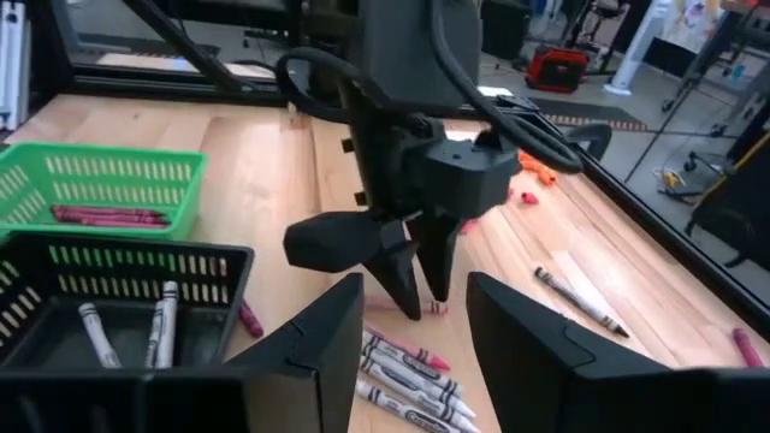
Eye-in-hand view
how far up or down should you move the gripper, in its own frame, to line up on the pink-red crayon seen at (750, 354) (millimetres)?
167mm down
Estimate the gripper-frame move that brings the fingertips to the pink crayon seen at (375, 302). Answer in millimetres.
17mm to the left, then 120mm down, then 178mm forward
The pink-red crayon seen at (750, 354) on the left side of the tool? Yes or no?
No
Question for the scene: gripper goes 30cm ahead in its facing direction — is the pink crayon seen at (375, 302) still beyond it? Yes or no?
No
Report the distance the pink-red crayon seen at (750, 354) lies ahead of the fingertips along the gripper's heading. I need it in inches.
About 6.7in
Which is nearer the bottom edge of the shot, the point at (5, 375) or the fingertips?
The point at (5, 375)
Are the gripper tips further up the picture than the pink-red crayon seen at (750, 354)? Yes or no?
Yes
